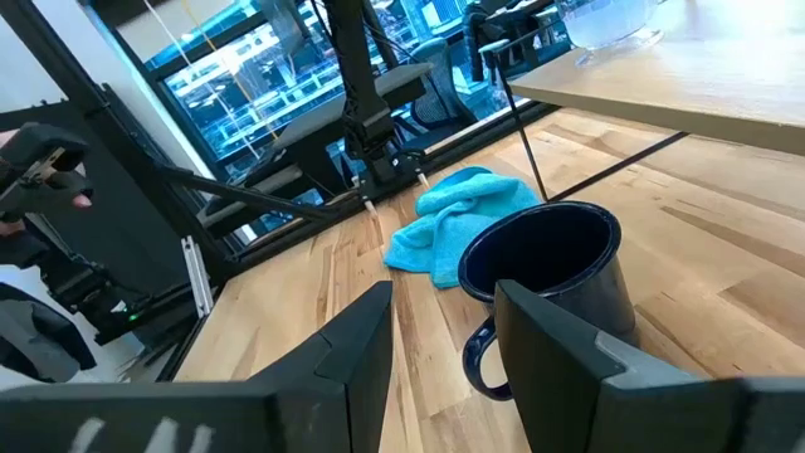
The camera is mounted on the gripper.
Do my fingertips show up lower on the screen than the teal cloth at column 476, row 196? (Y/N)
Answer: Y
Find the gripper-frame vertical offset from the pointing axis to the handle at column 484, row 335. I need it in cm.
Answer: 9 down
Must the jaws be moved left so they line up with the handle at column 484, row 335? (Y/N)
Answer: N
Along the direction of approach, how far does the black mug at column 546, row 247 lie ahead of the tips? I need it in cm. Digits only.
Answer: 18
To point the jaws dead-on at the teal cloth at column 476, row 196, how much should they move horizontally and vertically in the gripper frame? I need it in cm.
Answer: 7 right; 9 down
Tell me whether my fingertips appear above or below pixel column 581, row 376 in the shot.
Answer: above
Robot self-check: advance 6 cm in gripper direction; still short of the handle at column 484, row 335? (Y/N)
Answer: Y
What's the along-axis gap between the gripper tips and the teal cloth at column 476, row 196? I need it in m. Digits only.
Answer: 0.40
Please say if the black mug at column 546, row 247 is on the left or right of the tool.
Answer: right
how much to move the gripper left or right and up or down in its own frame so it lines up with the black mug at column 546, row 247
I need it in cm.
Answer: 9 right; 6 down
